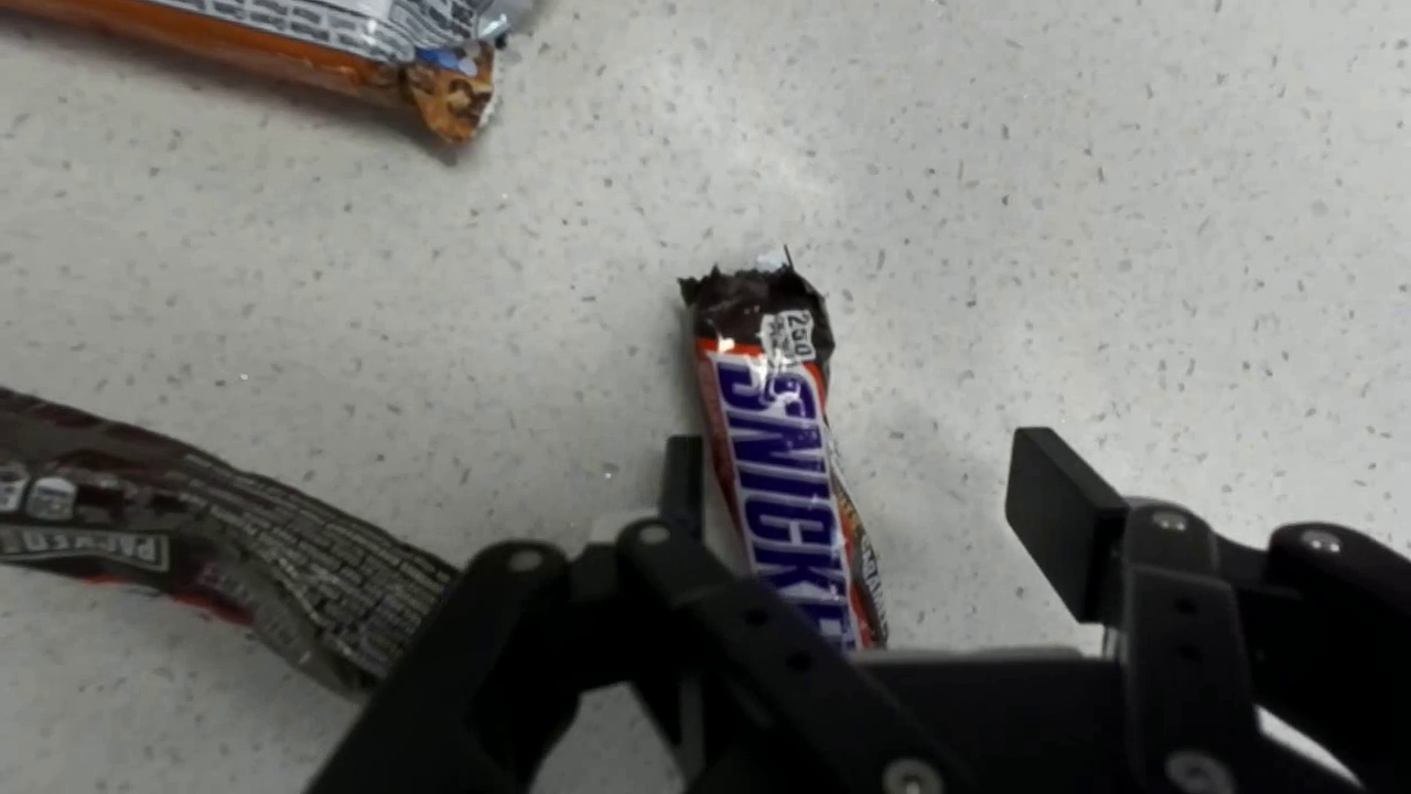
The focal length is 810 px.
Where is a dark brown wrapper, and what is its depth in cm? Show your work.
Pixel: (221, 528)
Endpoints: (182, 601), (233, 468)
Span in the image = sqrt((233 - 182)^2 + (601 - 468)^2) = 142 px
True span: about 2.7 cm
Depth = focal length * true span / span in the image = 810 * 2.7 / 142 = 15.4 cm
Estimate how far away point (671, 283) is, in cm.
18.2
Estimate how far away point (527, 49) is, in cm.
17.9
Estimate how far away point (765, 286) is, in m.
0.167
